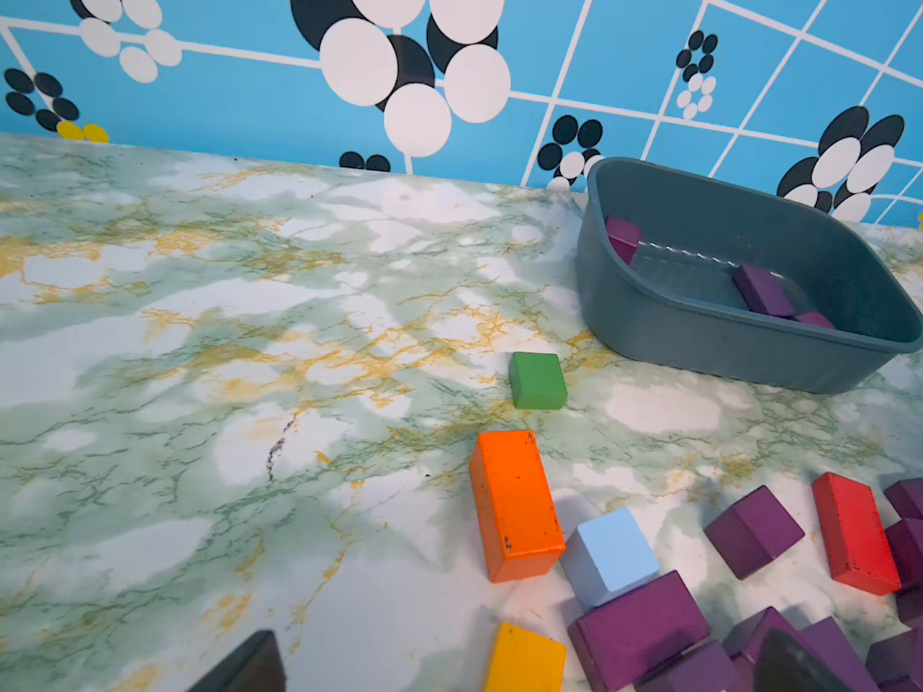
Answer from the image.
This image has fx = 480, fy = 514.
### Someone sees this photo reflected in a mirror. Which half, left or right, should they look at to find the purple cube at x=752, y=531?
left

### To slide the purple cube at x=752, y=531 horizontally in the image until it touches the green block at x=536, y=373, which way does the purple cube at x=752, y=531 move, left or right?
left

